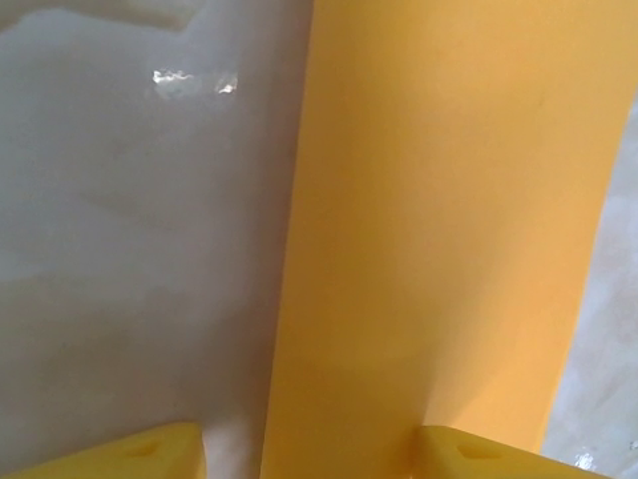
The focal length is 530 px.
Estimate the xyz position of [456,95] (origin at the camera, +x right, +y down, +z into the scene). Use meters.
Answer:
(0.020, -0.021, 0.077)

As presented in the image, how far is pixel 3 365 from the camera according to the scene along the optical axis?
7.4 centimetres

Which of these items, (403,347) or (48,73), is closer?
(48,73)

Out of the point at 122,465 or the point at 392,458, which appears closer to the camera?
the point at 122,465

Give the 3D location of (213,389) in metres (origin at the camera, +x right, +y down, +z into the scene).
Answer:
(-0.019, 0.027, 0.091)

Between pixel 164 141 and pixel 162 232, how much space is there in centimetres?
1.4

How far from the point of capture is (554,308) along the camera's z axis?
0.11 m

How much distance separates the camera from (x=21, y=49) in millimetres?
65

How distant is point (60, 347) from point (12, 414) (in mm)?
13

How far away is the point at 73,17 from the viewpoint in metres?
0.07

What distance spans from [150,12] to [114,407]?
61 mm

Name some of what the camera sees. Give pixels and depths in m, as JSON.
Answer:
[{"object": "paper", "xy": [460, 200], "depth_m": 0.083}]

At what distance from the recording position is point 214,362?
9.0 centimetres

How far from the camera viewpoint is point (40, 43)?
0.07 metres

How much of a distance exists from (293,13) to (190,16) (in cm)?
1.6

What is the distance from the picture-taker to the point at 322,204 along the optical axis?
0.259 feet

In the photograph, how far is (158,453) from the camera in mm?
75
